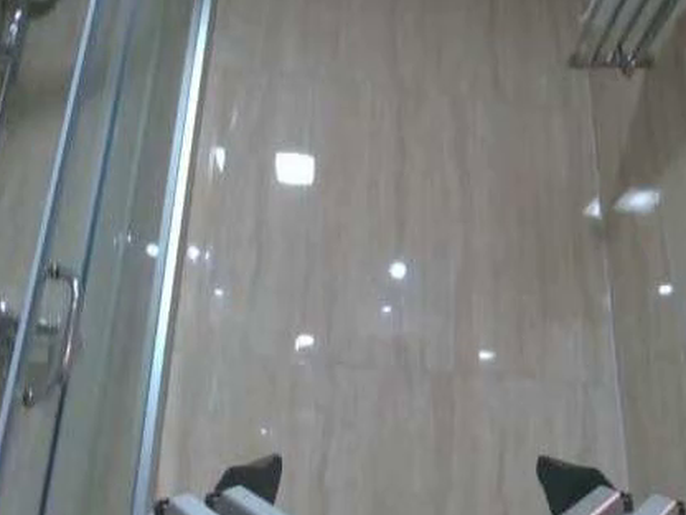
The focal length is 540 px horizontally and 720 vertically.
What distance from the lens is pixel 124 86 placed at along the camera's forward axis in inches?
37.89

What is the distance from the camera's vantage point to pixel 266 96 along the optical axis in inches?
56.23

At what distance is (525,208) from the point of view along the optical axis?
1.373 metres

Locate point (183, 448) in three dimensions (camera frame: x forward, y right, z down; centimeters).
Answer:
(115.5, -33.9, 30.8)

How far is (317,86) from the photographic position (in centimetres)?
144.9

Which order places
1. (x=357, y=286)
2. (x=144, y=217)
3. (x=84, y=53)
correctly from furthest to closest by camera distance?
(x=357, y=286) > (x=144, y=217) > (x=84, y=53)

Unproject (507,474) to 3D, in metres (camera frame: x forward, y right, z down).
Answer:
(1.167, 0.373, 0.370)

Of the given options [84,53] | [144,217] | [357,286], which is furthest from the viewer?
[357,286]

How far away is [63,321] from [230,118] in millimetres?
698

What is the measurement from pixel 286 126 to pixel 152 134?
14.23 inches

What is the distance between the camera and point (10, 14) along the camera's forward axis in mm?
1442

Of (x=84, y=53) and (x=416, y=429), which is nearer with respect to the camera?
(x=84, y=53)

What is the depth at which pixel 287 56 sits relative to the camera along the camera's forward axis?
4.820 feet

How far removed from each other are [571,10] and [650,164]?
0.552 m

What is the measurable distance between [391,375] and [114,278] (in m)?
0.603

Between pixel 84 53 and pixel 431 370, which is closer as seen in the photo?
pixel 84 53

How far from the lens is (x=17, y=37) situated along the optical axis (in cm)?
142.2

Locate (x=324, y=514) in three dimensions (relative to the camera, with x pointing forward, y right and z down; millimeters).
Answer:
(1122, -39, 412)

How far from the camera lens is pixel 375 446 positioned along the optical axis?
1.174 m

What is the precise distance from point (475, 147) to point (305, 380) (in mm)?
649

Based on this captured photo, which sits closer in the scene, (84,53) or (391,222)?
(84,53)

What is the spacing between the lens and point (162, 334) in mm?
1193

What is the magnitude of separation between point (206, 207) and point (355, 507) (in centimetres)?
63.8
